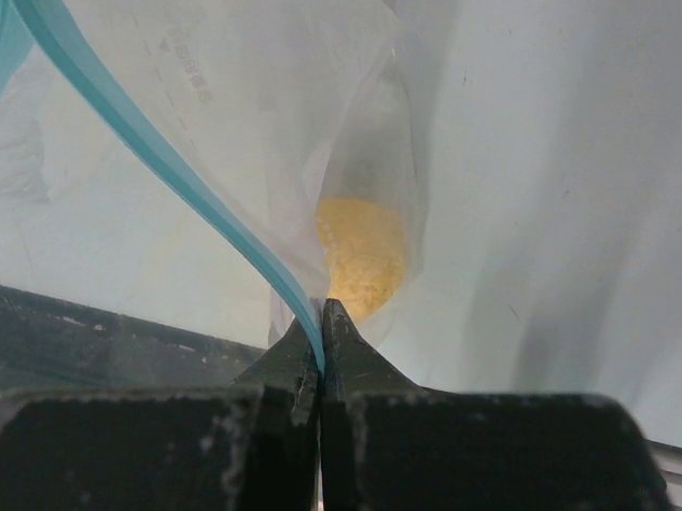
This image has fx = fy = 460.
Looking through the camera, the spot at x=650, y=37 is about 29 centimetres away.
Along the camera's viewing axis, the spot at x=456, y=291 is 35 centimetres out.
The camera's distance to the spot at x=316, y=68 comes out to 32 centimetres.
The Euclidean distance from the spot at x=456, y=291 to the spot at x=316, y=68 measures 19 centimetres.
The photo places the spot at x=536, y=77 at a depth of 31 centimetres.
Looking through the camera, the spot at x=505, y=76 is about 31 centimetres away.
